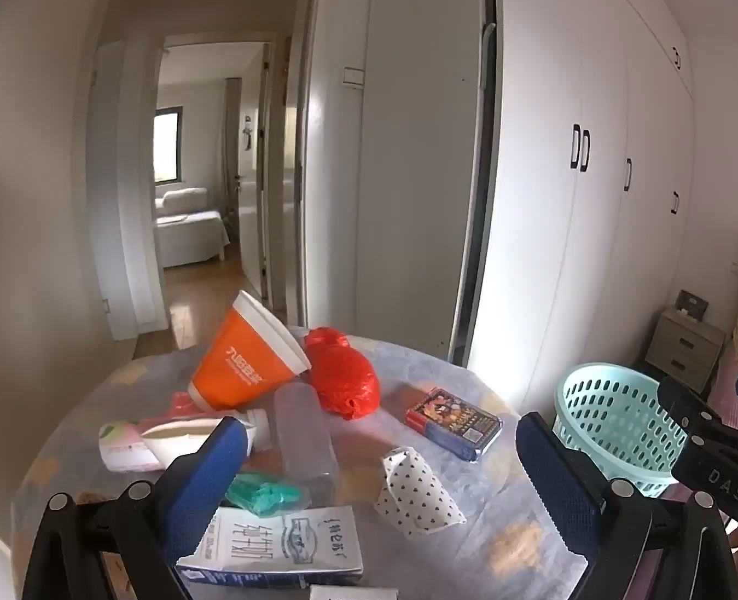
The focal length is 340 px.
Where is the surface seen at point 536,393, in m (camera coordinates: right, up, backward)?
(0.558, -0.305, -0.988)

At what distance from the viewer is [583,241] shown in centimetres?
81.3

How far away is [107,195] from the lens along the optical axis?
154.2cm

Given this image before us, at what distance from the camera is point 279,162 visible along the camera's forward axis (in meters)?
1.874

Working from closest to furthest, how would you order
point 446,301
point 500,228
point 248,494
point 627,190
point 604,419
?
point 248,494 < point 604,419 < point 500,228 < point 446,301 < point 627,190

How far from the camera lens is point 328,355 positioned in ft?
1.138

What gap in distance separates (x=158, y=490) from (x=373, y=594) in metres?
0.161

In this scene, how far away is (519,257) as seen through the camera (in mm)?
688

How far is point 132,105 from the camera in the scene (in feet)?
4.648

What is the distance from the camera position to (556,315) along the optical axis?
86.5cm

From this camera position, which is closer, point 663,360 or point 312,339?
point 312,339

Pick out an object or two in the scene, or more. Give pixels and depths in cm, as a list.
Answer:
- round table (492, 554): 19.1 cm

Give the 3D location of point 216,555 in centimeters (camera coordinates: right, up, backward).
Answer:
(-10.4, -16.5, -15.7)

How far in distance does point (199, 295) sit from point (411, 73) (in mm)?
2501

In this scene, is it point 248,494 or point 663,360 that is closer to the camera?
point 248,494

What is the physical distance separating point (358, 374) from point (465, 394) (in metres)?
0.139

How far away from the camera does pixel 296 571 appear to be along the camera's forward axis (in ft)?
0.514

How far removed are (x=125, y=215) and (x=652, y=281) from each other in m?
3.045
